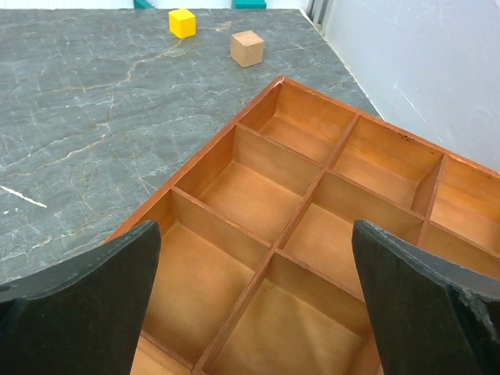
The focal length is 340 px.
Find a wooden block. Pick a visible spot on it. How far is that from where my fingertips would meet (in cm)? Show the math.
Where the fingertips would meet: at (255, 226), depth ~ 15.0 cm
Wooden block: at (248, 43), depth ~ 39.7 cm
Ahead = object depth - fingertip depth = 39.7 - 15.0 = 24.7 cm
Right of the fingertips ~ -1.2 cm
Down from the fingertips ~ -18.8 cm
Straight-line distance = sqrt(ahead**2 + right**2 + down**2) = sqrt(24.7**2 + (-1.2)**2 + (-18.8)**2) = 31.1 cm
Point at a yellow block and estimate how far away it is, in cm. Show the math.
Location: (181, 17)
Edges: (169, 23), (195, 23)
Size in the image = 195 - 169 = 26 px
Physical size ~ 3.3 cm
Distance from the camera = focal length * physical size / size in the image = 340 * 3.3 / 26 = 43.2 cm
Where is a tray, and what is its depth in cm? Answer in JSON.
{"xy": [308, 167], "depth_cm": 27.1}
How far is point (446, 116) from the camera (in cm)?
36.0
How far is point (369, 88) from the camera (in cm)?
48.2
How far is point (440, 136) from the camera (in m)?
0.371
